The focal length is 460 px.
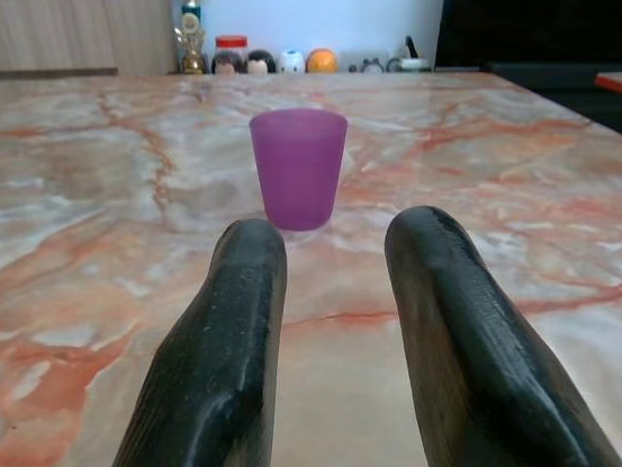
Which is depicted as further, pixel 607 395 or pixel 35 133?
pixel 35 133

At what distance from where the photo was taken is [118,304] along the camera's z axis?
284 millimetres

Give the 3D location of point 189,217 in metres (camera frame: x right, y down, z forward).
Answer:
(-0.104, -0.014, 0.382)

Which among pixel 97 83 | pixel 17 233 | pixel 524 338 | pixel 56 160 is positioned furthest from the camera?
pixel 97 83

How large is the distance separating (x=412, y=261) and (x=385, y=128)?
0.527m

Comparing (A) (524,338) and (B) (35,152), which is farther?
(B) (35,152)

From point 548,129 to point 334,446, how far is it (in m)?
0.549

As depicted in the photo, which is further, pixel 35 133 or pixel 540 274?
pixel 35 133

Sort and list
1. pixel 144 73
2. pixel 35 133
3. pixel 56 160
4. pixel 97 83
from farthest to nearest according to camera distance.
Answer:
1. pixel 144 73
2. pixel 97 83
3. pixel 35 133
4. pixel 56 160

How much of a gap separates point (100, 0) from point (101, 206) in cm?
72.2

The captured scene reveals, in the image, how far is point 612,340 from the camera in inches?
10.18

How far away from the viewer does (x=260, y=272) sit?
0.251 feet

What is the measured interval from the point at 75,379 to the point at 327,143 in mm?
214

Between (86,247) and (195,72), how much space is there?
1.226 metres

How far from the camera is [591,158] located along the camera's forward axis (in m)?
0.507

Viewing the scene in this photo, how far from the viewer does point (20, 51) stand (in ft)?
3.110

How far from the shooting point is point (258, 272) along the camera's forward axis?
0.250 ft

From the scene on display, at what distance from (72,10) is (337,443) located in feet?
3.389

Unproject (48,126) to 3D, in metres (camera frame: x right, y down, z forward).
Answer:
(-0.362, -0.148, 0.610)

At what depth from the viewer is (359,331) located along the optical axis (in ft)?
0.868

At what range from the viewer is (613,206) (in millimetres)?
402

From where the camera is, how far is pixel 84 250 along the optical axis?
0.337m

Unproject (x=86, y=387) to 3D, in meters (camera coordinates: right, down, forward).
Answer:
(-0.115, 0.078, 0.230)
